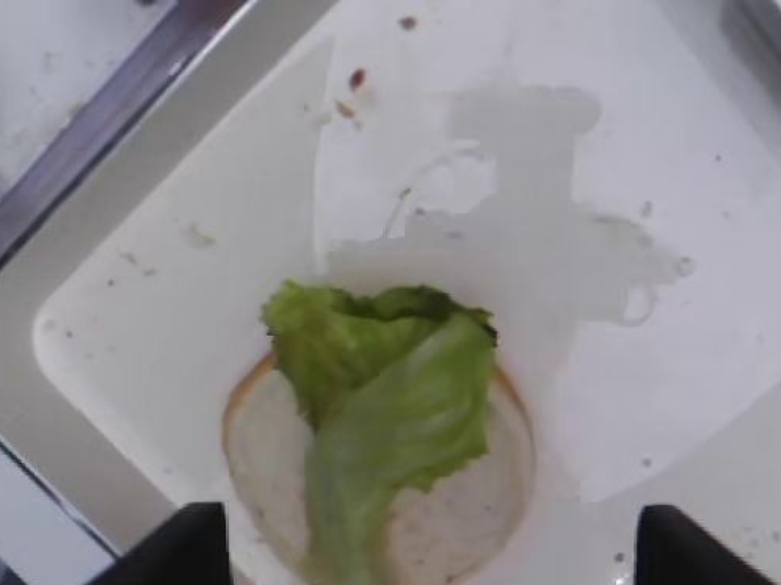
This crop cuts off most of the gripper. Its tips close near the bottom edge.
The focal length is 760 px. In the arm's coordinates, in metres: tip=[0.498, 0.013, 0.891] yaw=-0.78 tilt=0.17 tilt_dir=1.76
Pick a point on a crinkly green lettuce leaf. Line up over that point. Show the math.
Crinkly green lettuce leaf: pixel (389, 417)
Where the gripper would land: (473, 397)
Error right in the picture ≈ -0.021 m
Error up in the picture ≈ -0.005 m
Picture right, in the arm's axes = (cos(yaw), sin(yaw)) = (cos(-0.78), sin(-0.78)) = (0.711, -0.703)
Picture up, in the arm's axes = (-sin(yaw), cos(yaw)) = (0.703, 0.711)
Move = error right × picture right + error up × picture up = -0.021 × (0.711, -0.703) + (-0.005) × (0.703, 0.711) = (-0.018, 0.011) m
Target = tip + move = (0.498, 0.013) + (-0.018, 0.011) = (0.480, 0.024) m
Distance to move = √((-0.018)² + 0.011²) = 0.021 m
Lined up already (within 0.02 m)? 0.021 ≥ 0.02, so no
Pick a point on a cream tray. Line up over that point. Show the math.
Cream tray: pixel (101, 455)
Where the gripper would land: (473, 397)
Error right in the picture ≈ -0.123 m
Error up in the picture ≈ -0.038 m
Picture right, in the arm's axes = (cos(yaw), sin(yaw)) = (cos(-0.78), sin(-0.78)) = (0.711, -0.703)
Picture up, in the arm's axes = (-sin(yaw), cos(yaw)) = (0.703, 0.711)
Move = error right × picture right + error up × picture up = -0.123 × (0.711, -0.703) + (-0.038) × (0.703, 0.711) = (-0.114, 0.059) m
Target = tip + move = (0.498, 0.013) + (-0.114, 0.059) = (0.384, 0.072) m
Distance to move = √((-0.114)² + 0.059²) = 0.128 m
Lined up already (within 0.02 m)? 0.128 ≥ 0.02, so no
